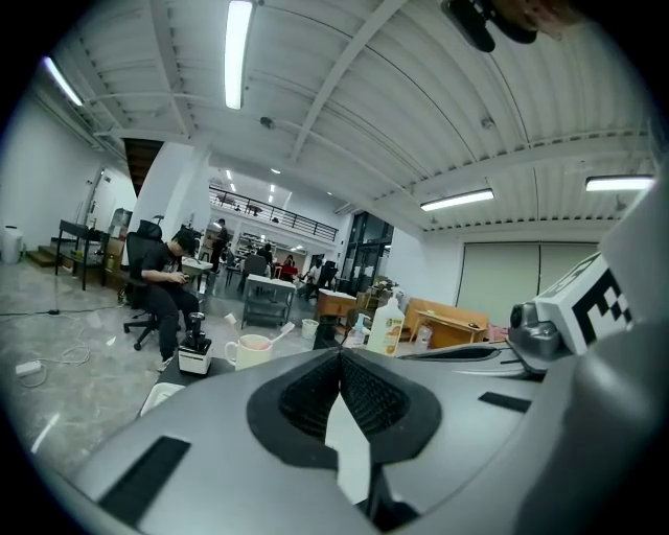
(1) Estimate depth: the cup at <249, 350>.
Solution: Around 30.9 cm.
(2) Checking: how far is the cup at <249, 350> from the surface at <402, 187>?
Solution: Straight line: 312.0 cm.
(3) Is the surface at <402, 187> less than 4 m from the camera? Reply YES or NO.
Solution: YES
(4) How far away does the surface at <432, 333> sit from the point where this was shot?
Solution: Estimated at 313.3 cm.
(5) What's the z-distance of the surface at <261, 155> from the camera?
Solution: Its depth is about 212.6 cm.
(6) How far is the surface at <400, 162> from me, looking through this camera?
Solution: Estimated at 197.5 cm.
